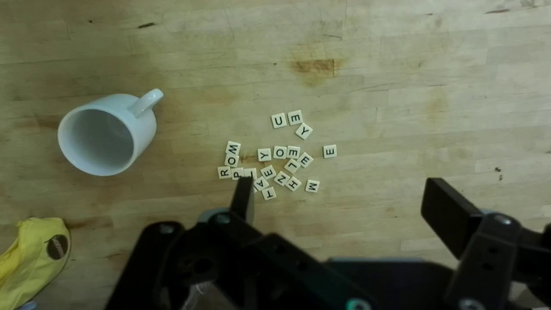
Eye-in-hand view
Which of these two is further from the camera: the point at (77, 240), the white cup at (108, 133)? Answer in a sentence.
The point at (77, 240) is further.
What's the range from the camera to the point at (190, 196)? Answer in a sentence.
Its depth is about 48.5 centimeters.
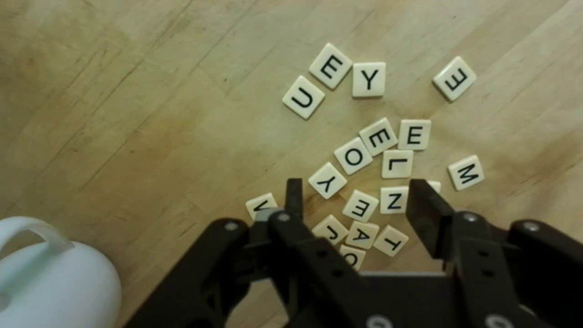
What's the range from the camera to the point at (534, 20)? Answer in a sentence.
Its depth is about 18.7 centimeters.
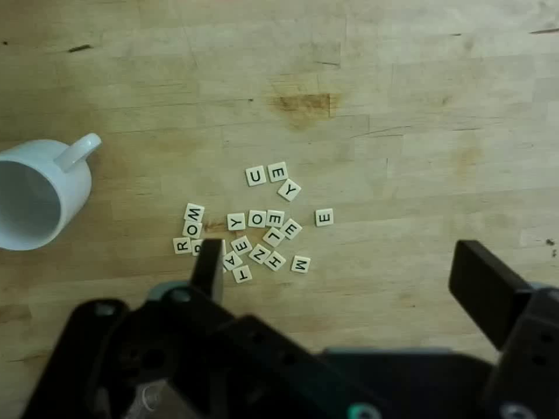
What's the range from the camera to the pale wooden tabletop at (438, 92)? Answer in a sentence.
Its depth is about 43.5 centimeters.
